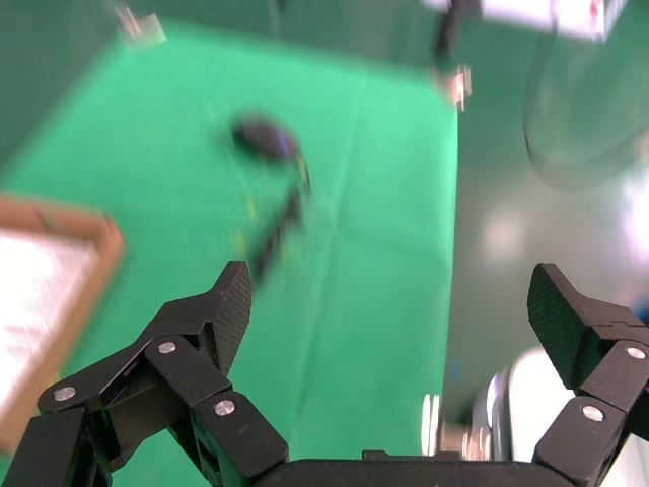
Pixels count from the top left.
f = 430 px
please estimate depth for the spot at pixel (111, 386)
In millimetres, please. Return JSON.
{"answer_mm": 99}
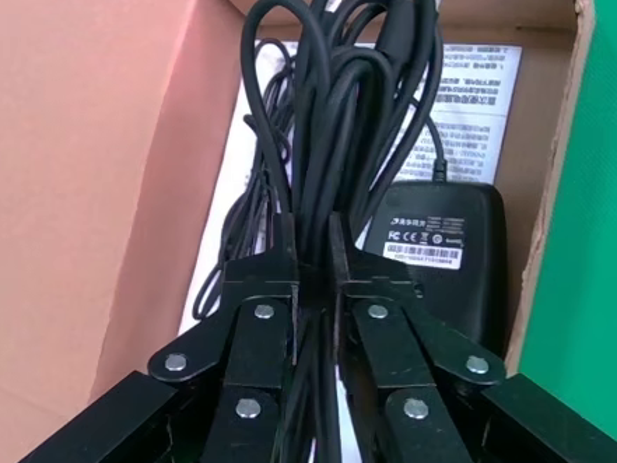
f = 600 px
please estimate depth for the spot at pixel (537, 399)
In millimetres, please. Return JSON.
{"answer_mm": 100}
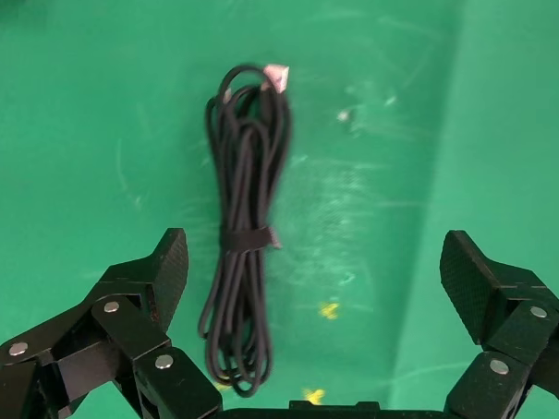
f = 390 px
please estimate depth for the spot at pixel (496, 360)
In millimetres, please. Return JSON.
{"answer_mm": 84}
